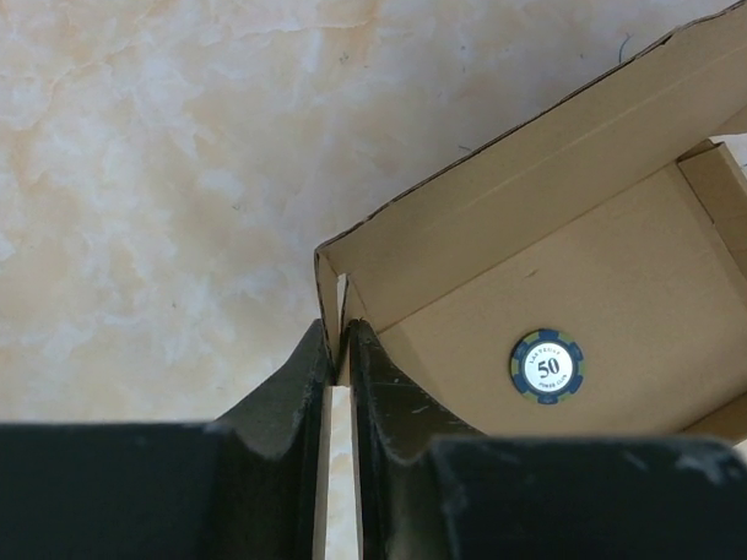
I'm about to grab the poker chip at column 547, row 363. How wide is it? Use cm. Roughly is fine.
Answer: 4 centimeters
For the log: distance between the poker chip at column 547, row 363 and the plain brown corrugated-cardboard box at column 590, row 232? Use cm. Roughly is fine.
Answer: 8 centimeters
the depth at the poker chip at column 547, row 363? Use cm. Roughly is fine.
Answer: 28 centimeters
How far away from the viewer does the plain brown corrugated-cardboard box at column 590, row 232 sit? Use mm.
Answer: 288 millimeters
